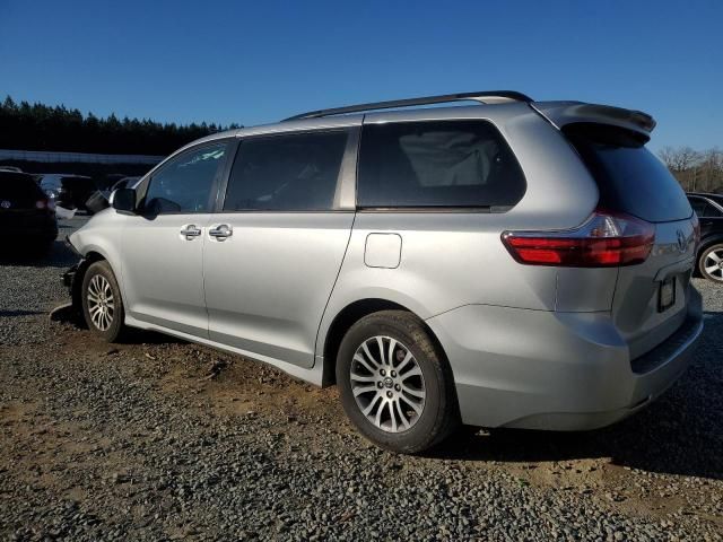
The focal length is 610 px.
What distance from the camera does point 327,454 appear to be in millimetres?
3328

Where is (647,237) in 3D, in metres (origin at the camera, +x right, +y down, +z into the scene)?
(1.35, -0.16, 2.88)

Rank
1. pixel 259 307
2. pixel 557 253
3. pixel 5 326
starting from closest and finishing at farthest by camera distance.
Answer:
pixel 557 253 < pixel 259 307 < pixel 5 326

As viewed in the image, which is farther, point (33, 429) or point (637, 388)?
point (33, 429)

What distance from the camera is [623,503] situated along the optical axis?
9.41 ft

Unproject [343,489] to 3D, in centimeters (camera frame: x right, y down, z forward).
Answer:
(-8, 106, 295)

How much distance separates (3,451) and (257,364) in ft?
6.43

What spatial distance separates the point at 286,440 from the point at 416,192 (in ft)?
5.23

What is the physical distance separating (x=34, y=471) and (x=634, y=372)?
9.75 feet

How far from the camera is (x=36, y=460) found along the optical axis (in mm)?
3195

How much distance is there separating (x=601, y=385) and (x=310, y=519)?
1.43 m

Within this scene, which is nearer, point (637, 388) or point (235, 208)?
point (637, 388)

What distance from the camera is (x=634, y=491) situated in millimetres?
2975

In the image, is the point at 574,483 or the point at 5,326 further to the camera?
the point at 5,326

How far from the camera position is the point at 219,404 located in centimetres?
407

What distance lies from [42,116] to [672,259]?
203ft

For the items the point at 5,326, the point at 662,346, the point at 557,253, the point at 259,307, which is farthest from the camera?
the point at 5,326

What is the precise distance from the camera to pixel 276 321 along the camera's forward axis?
12.4ft

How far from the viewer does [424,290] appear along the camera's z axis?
9.98 ft

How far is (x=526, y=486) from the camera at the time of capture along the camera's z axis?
302 cm

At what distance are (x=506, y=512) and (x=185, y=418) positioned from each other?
205 centimetres

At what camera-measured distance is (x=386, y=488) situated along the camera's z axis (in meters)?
2.96

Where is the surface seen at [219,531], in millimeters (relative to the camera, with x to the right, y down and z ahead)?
(-600, 1101, 2574)
